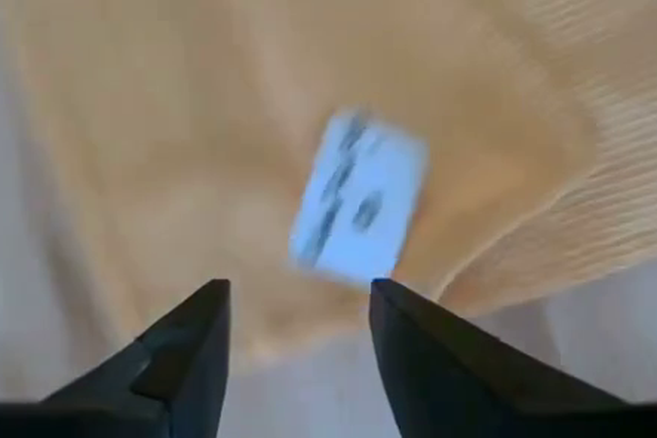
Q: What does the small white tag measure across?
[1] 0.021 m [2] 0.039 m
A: 2
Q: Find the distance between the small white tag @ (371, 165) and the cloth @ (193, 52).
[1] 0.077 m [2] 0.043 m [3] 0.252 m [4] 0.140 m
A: 1
